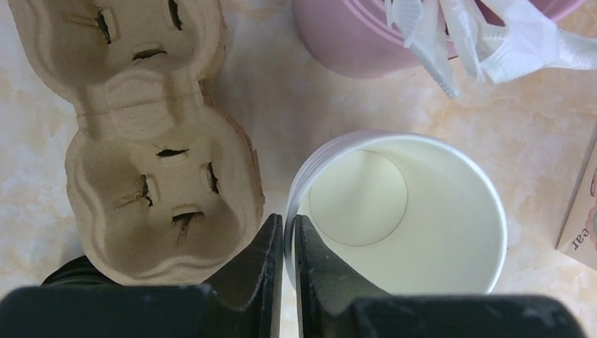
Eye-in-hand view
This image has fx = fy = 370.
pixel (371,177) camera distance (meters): 0.202
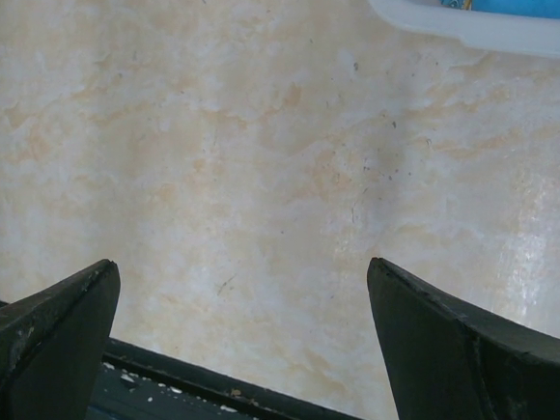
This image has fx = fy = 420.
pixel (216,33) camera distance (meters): 0.379
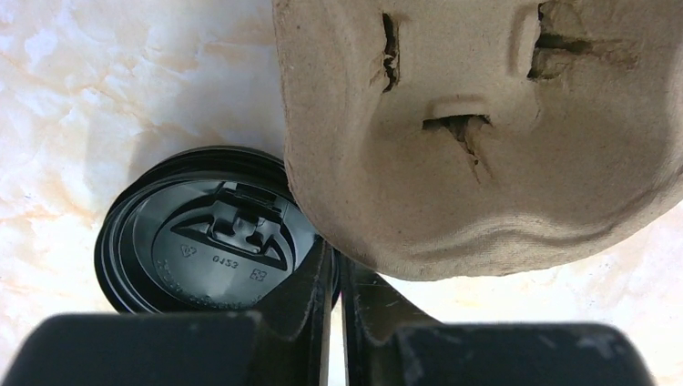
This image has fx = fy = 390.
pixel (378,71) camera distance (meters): 0.109
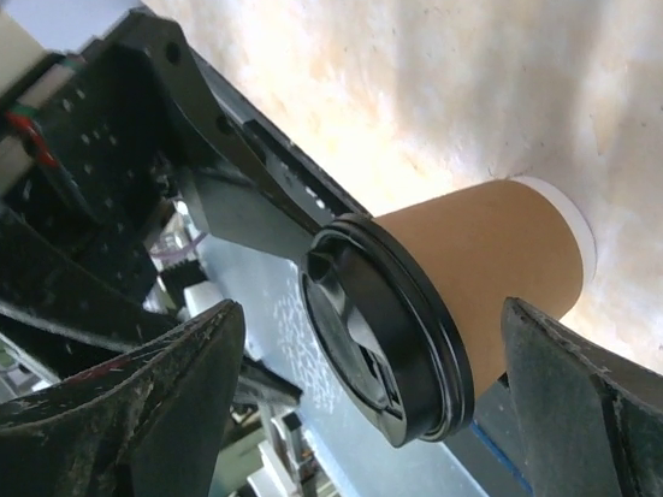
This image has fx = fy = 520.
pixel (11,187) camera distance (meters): 0.166
